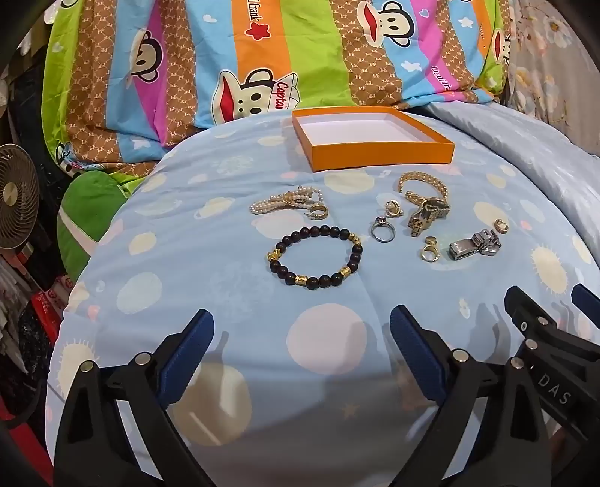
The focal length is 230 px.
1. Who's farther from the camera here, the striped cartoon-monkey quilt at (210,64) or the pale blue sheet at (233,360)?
Seen from the camera, of the striped cartoon-monkey quilt at (210,64) and the pale blue sheet at (233,360) the further one is the striped cartoon-monkey quilt.
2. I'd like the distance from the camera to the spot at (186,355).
The scene depth at the spot at (186,355) is 8.1 cm.
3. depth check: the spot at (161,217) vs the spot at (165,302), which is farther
Comparing the spot at (161,217) with the spot at (165,302), the object at greater depth is the spot at (161,217).
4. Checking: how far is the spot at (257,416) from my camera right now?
From the look of it, the spot at (257,416) is 9.7 cm from the camera.
